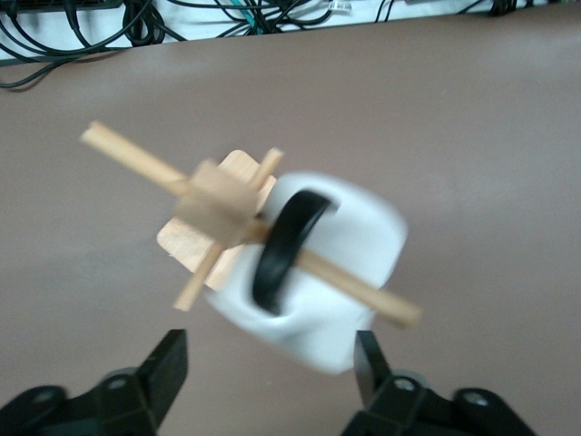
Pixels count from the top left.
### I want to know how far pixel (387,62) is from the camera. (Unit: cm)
50.5 centimetres

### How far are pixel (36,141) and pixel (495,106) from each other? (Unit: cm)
63.8 centimetres

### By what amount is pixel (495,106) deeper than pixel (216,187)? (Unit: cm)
39.6 centimetres

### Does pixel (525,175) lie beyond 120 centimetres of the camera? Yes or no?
no

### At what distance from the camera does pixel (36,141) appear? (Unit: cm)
45.0 centimetres

